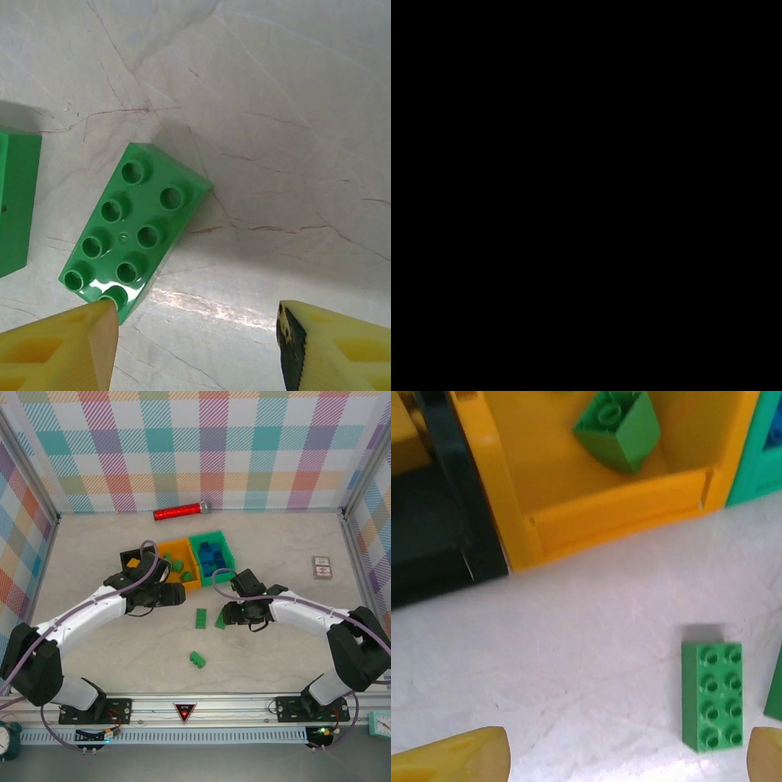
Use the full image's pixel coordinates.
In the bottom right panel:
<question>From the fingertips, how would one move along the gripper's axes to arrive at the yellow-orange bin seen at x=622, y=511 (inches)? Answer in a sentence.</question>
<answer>In gripper coordinates, the offset from the fingertips to the yellow-orange bin seen at x=622, y=511 is 0 inches left, 2 inches up and 4 inches forward.</answer>
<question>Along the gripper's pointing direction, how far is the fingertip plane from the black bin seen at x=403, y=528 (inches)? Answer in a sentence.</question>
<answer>The forward distance from the fingertips along the gripper's pointing direction to the black bin seen at x=403, y=528 is 4 inches.</answer>
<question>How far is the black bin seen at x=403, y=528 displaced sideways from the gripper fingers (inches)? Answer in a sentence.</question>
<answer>Laterally, the black bin seen at x=403, y=528 lies away from the gripper tips by 4 inches left.</answer>
